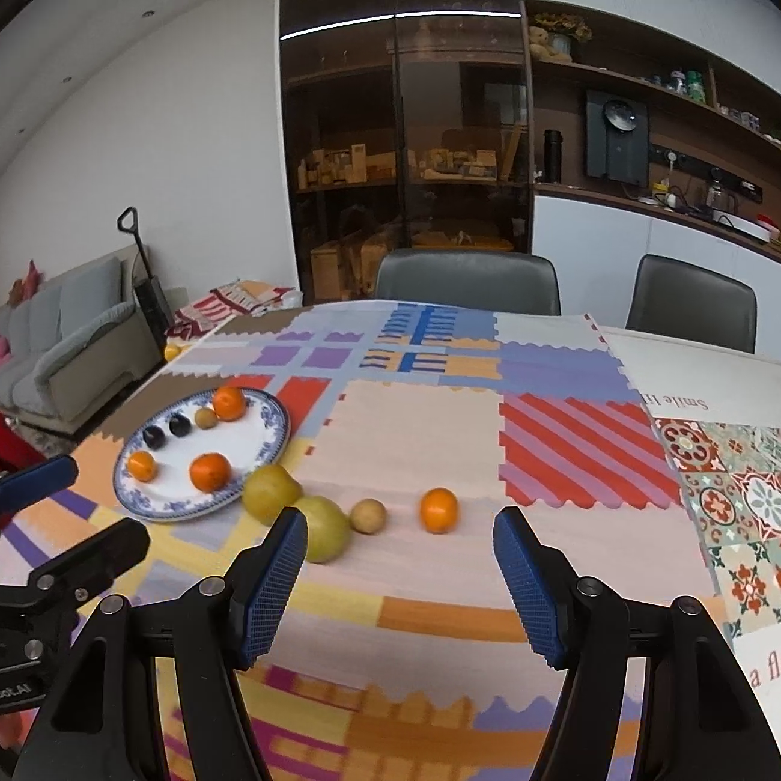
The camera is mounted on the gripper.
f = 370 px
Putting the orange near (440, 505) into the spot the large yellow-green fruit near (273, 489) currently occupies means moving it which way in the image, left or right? left
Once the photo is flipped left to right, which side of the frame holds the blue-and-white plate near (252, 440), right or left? right
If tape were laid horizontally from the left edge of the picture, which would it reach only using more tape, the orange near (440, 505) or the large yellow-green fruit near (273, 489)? the orange
